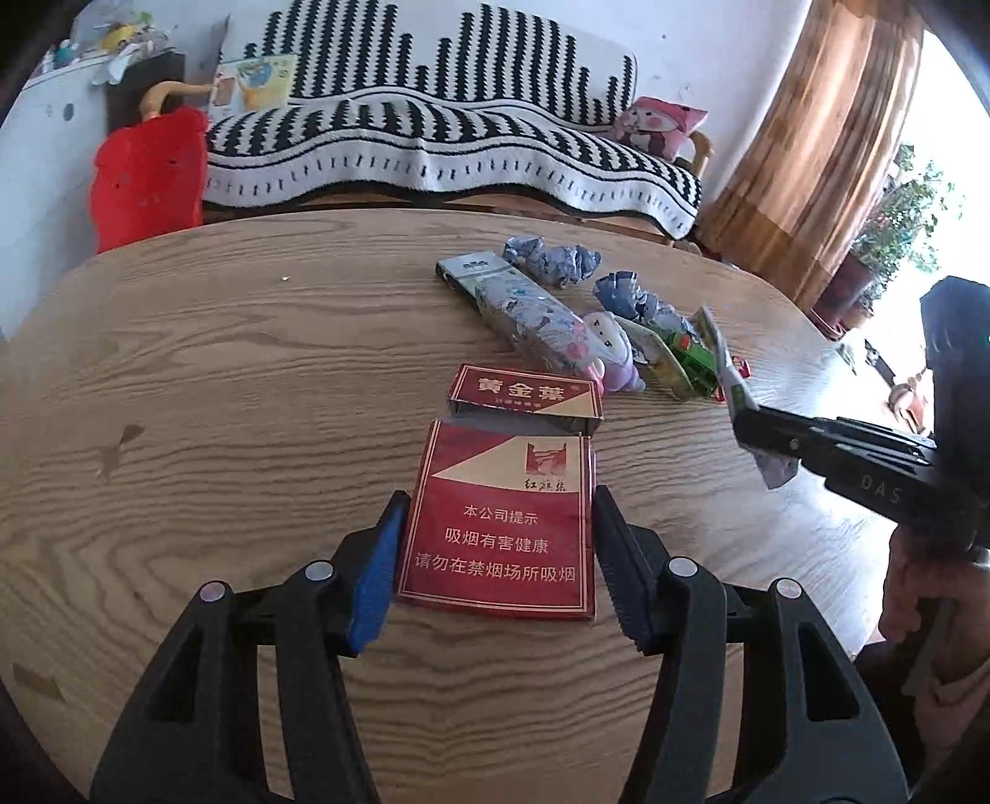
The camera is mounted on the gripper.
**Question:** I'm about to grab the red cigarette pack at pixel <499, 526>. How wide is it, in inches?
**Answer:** Maybe 2.1 in.

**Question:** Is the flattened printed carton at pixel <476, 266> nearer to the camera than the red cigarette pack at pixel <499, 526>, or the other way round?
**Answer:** the red cigarette pack

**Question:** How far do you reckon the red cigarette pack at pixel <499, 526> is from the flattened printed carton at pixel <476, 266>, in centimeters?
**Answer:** Roughly 24.0 cm.

